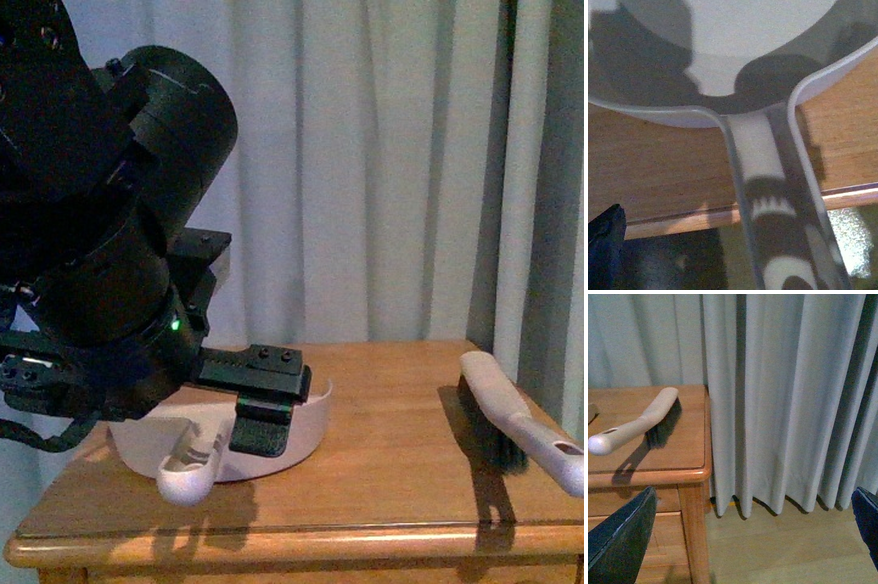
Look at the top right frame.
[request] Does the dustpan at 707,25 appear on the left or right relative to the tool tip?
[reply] left
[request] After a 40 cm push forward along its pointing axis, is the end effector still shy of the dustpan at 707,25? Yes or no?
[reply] no
